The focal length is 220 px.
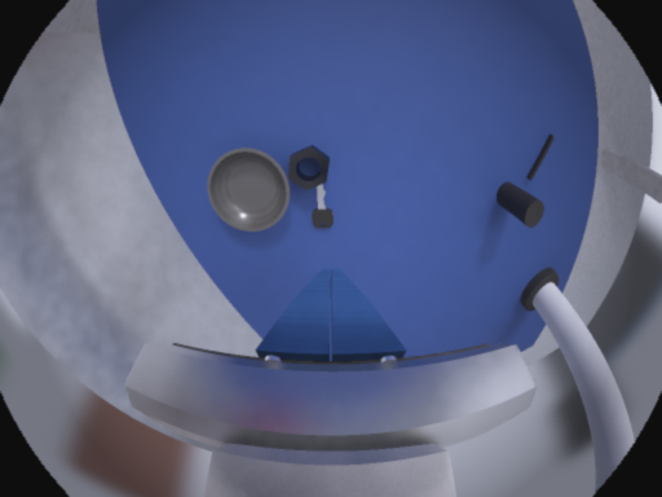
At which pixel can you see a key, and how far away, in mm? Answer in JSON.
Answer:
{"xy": [322, 211], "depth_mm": 207}

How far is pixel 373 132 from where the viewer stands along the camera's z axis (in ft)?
0.557

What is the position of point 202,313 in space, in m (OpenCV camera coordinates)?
(-0.399, 0.203, 0.596)

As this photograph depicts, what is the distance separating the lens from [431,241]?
0.229 meters

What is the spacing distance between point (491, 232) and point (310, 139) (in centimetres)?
22.8

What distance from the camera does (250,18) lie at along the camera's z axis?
0.108 m

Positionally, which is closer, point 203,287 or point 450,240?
point 450,240

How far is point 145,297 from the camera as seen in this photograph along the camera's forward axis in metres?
0.411

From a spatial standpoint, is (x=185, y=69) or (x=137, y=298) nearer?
(x=185, y=69)

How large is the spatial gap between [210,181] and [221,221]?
0.054 m

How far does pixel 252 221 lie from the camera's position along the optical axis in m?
0.202

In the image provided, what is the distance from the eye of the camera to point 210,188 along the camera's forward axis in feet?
0.577

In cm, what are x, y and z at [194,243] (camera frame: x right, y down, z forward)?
(-16.1, -0.5, 23.1)

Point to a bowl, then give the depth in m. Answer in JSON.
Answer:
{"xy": [248, 189], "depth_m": 0.193}

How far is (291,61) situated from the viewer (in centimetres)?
13.5

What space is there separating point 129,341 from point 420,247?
59.4cm

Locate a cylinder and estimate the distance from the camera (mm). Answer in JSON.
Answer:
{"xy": [520, 203], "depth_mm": 159}

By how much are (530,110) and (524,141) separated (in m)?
0.038

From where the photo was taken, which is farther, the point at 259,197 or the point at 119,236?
the point at 119,236

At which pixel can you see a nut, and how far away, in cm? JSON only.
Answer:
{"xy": [307, 180], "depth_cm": 17.9}

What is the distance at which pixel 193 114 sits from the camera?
15.3 cm
